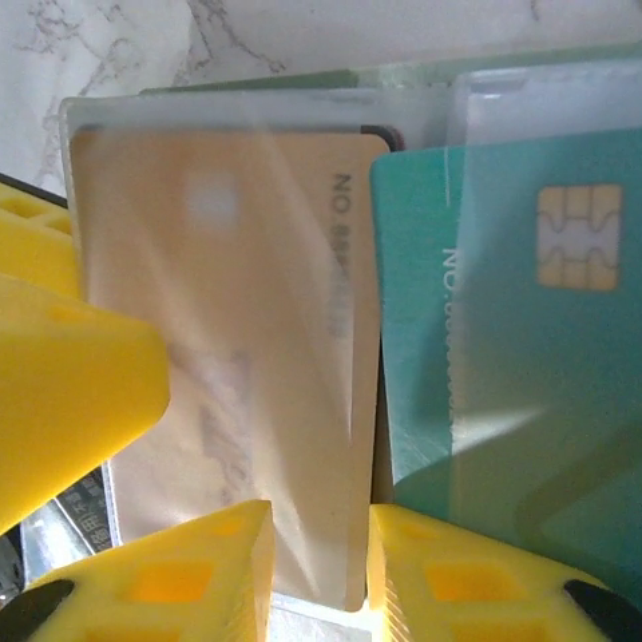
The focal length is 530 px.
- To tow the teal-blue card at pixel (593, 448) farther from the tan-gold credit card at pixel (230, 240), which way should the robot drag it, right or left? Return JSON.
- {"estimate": "right"}
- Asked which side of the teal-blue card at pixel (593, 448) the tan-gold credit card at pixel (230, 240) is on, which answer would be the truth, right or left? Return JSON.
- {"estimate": "left"}
